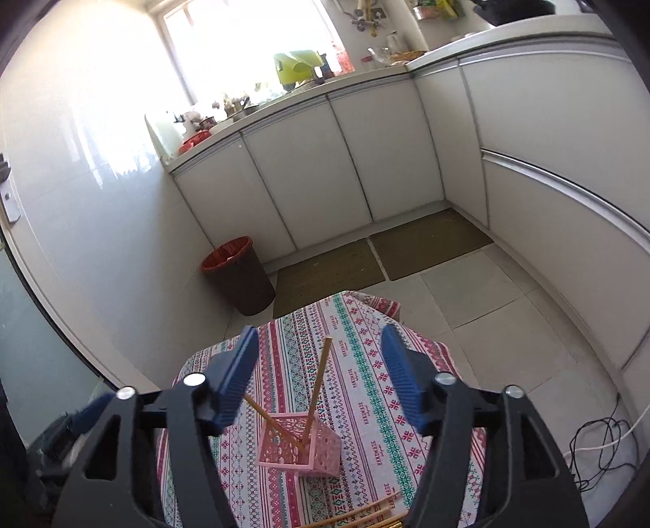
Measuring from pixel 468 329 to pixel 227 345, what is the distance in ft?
2.274

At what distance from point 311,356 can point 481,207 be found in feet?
2.822

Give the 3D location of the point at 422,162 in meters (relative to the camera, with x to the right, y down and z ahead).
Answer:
(0.489, -0.511, 1.062)

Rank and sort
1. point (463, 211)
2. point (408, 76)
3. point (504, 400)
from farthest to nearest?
point (463, 211), point (408, 76), point (504, 400)

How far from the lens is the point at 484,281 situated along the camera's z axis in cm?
76.5

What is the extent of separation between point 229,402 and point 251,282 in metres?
1.040

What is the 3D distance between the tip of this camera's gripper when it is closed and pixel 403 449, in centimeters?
28.4

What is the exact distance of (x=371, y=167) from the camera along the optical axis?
1.077 metres

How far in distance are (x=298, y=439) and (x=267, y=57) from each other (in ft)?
6.328

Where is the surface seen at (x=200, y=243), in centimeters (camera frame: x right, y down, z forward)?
(-59.9, -12.5, 114.1)

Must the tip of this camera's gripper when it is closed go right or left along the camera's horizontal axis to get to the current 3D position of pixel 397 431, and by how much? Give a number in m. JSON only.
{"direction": "right", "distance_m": 0.110}

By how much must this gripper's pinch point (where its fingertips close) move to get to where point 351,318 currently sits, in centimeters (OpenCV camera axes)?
(6.3, 6.9, 39.5)

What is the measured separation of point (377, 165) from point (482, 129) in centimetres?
54.4

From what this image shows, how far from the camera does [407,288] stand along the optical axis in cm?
90.8

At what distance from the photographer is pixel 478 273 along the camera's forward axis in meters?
0.805

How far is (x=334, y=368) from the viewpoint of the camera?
0.438 meters

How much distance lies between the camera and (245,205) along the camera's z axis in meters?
1.144

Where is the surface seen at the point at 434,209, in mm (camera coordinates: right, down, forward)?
(602, -314, 1208)

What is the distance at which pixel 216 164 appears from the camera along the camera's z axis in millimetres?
1020

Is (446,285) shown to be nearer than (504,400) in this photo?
No

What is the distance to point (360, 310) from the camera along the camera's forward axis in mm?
528

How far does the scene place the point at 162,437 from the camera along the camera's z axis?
39.7cm

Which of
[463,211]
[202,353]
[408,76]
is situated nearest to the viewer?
[202,353]

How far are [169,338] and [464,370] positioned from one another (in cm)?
94.5

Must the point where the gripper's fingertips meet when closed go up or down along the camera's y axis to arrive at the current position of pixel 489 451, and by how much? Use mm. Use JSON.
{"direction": "down", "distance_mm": 24}

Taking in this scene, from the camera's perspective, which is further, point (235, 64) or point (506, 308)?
point (235, 64)

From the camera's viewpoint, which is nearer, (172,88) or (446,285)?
(446,285)
